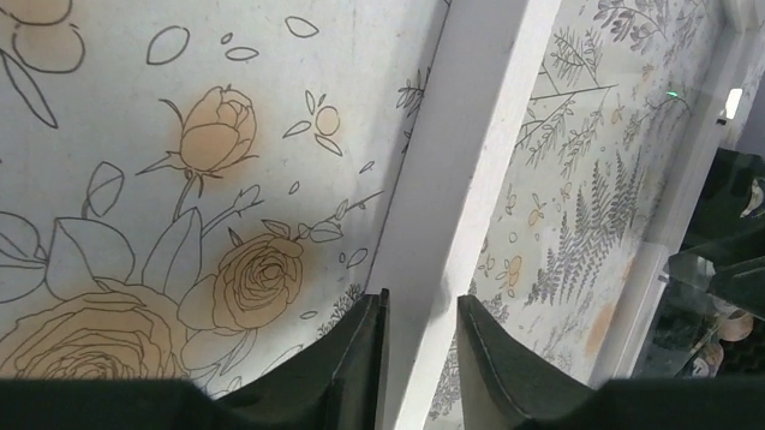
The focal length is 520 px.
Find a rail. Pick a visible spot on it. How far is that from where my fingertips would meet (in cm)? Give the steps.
Where the fingertips would meet: at (421, 300), depth ≈ 14.9 cm
Rail: at (482, 121), depth ≈ 14.4 cm
Forward = object depth - fingertip depth = 14.4 - 14.9 = -0.5 cm
Right of the fingertips ≈ 1.7 cm
Down from the fingertips ≈ -5.0 cm
Straight-line distance = √(forward² + right² + down²) = √((-0.5)² + 1.7² + (-5.0)²) = 5.3 cm
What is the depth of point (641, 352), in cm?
45.4
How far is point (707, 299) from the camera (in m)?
0.463
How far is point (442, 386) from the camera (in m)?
0.226
